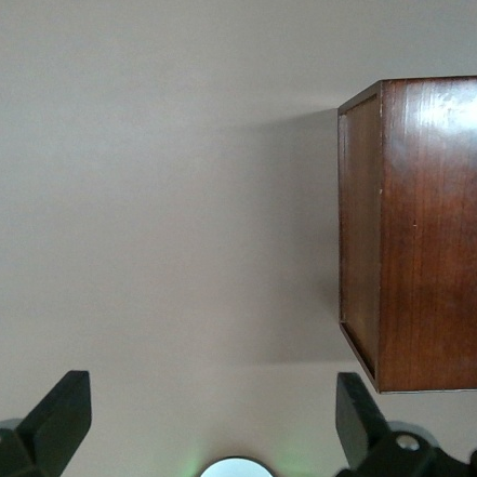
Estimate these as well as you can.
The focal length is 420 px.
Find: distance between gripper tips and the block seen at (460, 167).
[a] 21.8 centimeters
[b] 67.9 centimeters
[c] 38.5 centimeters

c

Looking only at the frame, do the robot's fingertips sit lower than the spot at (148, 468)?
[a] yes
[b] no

b

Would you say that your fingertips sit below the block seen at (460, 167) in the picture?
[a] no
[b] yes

b

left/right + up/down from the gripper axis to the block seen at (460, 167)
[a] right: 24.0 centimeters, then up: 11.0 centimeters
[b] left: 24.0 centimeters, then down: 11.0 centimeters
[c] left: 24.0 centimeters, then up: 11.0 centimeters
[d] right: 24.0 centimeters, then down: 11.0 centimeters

a

